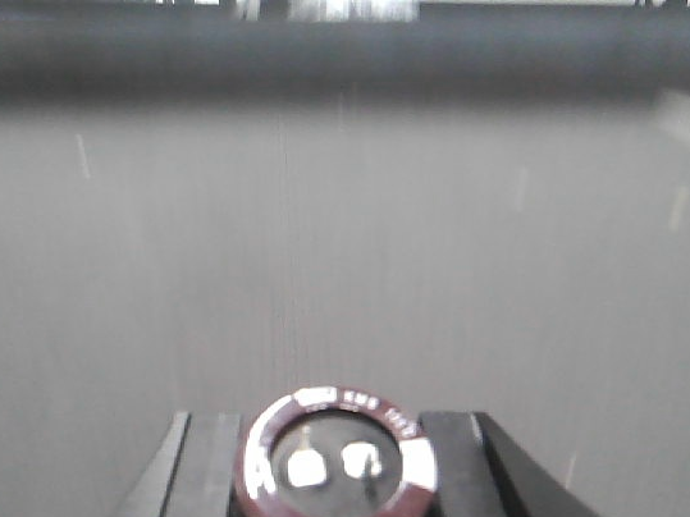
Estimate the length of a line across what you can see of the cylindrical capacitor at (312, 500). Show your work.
Physical size ≈ 2.7 cm
Opposite edges: (237, 500), (432, 500)
Apparent size = 432 - 237 = 195 px
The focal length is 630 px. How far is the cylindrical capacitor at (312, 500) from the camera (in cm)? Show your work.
Distance = focal length * physical size / apparent size = 630 * 2.7 / 195 = 8.7 cm
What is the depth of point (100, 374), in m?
0.25
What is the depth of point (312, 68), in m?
0.54
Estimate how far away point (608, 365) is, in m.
0.27
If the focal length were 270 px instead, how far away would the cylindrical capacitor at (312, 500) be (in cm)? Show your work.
Distance = focal length * physical size / apparent size = 270 * 2.7 / 195 = 3.7 cm
